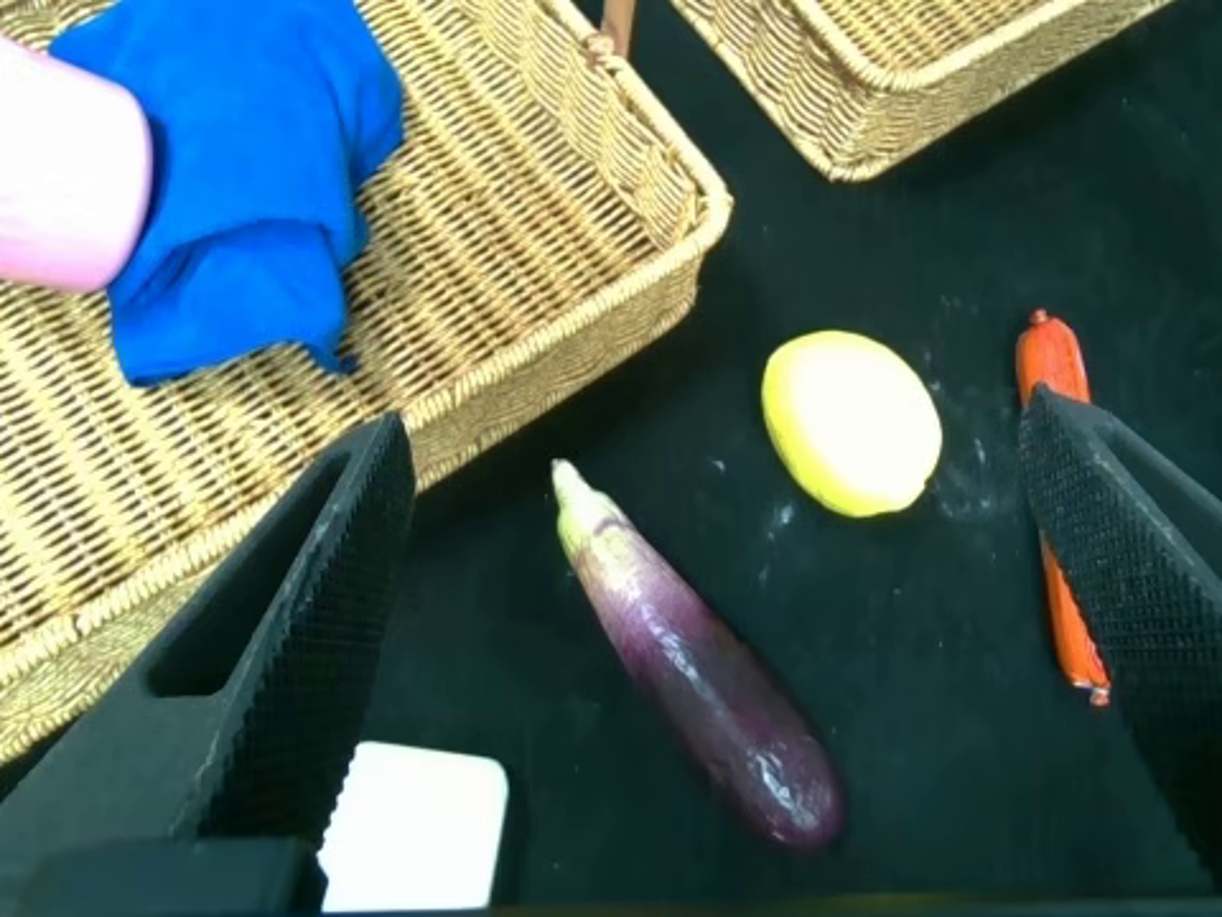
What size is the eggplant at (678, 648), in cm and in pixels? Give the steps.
Actual size ≈ 16.4 cm
Endpoints: (555, 490), (829, 841)
Apparent size = sqrt((829 - 555)^2 + (841 - 490)^2) = 445 px
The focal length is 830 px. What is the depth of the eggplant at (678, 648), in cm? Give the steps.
Distance = focal length * actual size / apparent size = 830 * 16.4 / 445 = 30.6 cm
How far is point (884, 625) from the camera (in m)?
0.347
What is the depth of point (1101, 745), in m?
0.342
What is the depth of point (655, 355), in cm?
37.5
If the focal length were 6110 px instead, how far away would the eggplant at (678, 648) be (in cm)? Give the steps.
Distance = focal length * actual size / apparent size = 6110 * 16.4 / 445 = 225.2 cm
